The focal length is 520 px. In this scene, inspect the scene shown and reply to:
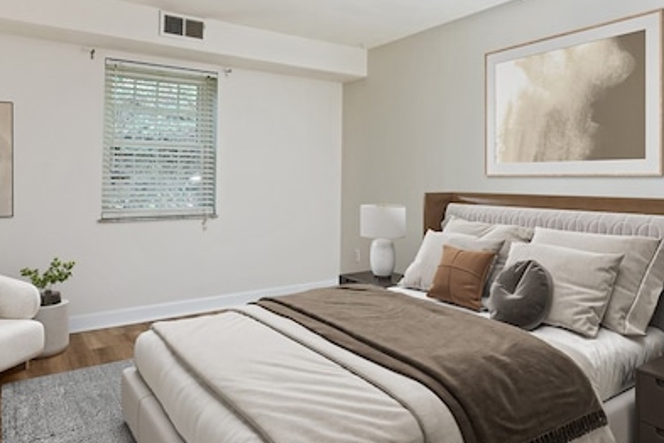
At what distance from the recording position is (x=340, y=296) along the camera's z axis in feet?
9.97

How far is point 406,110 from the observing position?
4.72 metres

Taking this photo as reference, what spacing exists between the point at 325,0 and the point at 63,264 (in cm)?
286

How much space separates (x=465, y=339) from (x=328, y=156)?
3711 mm

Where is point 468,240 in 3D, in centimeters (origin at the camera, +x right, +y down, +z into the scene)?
(87, 12, 320)

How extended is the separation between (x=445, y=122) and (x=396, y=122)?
25.9 inches

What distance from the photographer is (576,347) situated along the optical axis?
2254mm

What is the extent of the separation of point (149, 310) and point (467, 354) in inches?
138

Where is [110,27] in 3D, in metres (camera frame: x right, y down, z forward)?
(-1.65, -1.47, 4.10)

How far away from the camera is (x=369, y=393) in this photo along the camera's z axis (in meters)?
1.78

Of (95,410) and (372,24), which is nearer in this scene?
(95,410)

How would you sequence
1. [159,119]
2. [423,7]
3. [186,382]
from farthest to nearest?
[159,119] > [423,7] > [186,382]

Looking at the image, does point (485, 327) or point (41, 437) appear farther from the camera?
point (41, 437)

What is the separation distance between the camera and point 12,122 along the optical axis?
4.17 metres

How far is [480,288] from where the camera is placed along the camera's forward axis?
2.93 meters

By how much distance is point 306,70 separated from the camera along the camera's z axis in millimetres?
5039

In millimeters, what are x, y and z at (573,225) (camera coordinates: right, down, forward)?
(1513, 27, 3088)

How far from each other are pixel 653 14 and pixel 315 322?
101 inches

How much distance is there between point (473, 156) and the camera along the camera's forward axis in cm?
403

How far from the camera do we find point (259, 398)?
181 centimetres

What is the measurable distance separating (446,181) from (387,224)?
0.70 metres

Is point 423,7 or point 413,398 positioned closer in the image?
point 413,398

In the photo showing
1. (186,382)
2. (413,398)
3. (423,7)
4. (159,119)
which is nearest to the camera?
(413,398)
